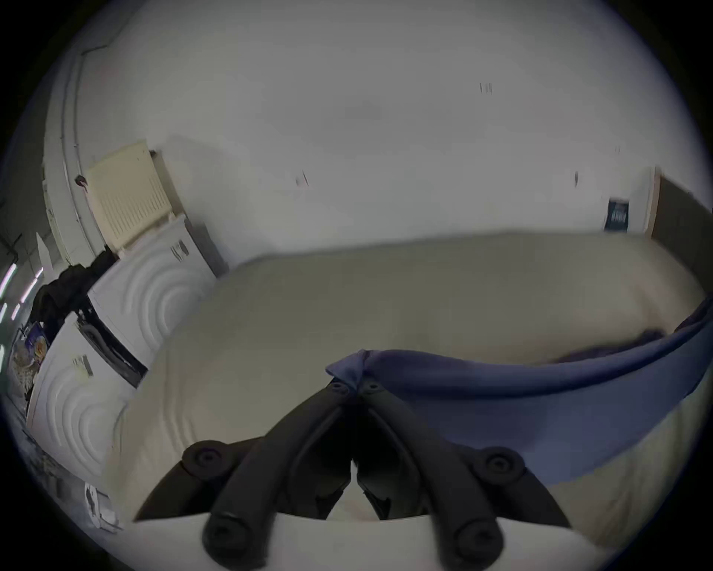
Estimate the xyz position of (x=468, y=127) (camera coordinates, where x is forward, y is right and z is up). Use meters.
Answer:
(0.431, 0.317, 0.451)

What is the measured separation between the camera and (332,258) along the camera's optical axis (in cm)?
64.6

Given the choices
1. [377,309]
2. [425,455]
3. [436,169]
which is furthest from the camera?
[436,169]

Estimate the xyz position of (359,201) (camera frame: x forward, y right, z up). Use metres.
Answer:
(0.655, 0.009, 0.279)

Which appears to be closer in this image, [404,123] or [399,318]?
[399,318]

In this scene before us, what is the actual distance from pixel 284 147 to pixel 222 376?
2.281ft

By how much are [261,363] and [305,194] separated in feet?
1.861

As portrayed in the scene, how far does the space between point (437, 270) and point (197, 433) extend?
0.610 meters

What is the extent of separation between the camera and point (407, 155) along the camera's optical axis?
1.742ft

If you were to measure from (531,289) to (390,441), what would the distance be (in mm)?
441

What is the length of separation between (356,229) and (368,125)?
0.352 meters

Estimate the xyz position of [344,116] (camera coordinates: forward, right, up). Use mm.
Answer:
(492, -36, 506)

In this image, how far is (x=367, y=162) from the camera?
572 mm

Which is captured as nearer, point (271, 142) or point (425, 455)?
point (425, 455)

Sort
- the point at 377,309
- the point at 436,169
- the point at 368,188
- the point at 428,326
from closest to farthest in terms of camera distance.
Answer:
the point at 428,326 < the point at 377,309 < the point at 436,169 < the point at 368,188

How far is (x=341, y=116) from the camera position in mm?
494

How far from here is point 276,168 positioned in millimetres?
636

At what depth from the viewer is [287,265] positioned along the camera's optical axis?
692 millimetres

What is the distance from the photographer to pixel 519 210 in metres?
0.520

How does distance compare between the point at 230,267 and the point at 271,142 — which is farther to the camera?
the point at 230,267

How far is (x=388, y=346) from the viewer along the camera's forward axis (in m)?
0.334

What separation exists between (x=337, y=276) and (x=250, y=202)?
53.3 cm

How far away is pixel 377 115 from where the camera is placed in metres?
0.475
